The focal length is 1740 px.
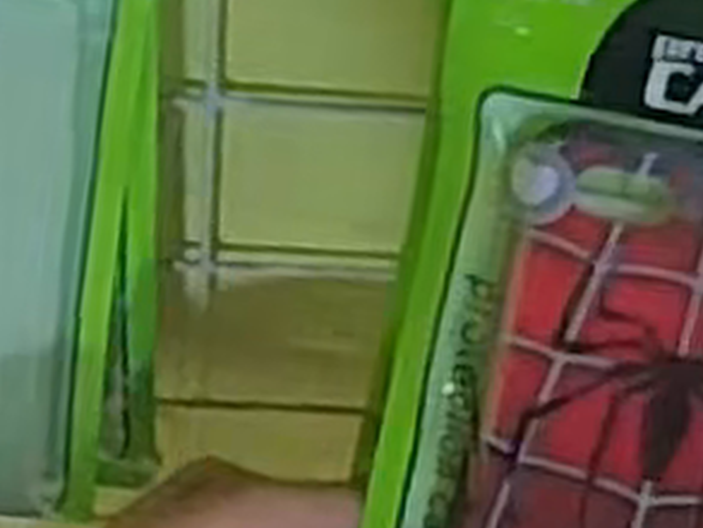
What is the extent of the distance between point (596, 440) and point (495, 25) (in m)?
0.088

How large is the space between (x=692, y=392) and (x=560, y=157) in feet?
0.184

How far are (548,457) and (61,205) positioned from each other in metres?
0.131

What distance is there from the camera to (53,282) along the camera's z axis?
0.424m

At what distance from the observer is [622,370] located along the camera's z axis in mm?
353

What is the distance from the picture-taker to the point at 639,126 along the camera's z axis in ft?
1.113

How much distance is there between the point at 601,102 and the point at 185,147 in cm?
14.9

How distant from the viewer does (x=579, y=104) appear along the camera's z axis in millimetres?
340

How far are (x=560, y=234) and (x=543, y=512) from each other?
62mm

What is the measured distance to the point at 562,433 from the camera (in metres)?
0.360

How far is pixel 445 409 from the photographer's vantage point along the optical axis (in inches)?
14.52

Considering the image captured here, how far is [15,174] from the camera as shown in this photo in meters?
0.403

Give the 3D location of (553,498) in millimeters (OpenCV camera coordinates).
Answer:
(42, 49, 366)

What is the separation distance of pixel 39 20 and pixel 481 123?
10.3 cm

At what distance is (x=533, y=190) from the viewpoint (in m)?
0.344

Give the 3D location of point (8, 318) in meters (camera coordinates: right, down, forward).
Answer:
(-0.085, 0.013, 0.429)

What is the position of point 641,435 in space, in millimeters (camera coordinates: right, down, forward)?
(59, 35, 359)

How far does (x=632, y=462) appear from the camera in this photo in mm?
361
